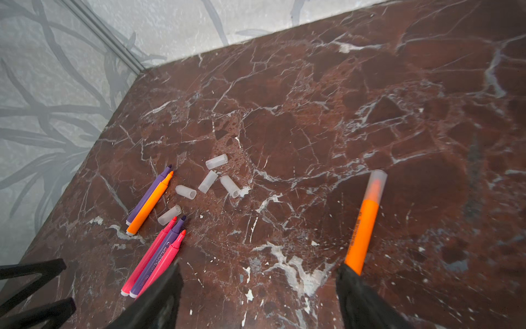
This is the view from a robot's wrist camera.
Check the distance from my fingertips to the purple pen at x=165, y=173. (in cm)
Around 32 cm.

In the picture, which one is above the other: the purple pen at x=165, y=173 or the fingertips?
The purple pen at x=165, y=173.

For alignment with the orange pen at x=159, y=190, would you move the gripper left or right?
Left.

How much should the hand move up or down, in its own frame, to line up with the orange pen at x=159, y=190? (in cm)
Down 10 cm.

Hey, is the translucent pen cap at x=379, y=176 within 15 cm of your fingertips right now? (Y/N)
N.

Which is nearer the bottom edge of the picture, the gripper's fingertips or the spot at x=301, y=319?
The spot at x=301, y=319.

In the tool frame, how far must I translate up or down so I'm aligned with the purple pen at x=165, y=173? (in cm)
Down 8 cm.

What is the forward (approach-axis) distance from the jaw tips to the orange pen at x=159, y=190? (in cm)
Around 23 cm.

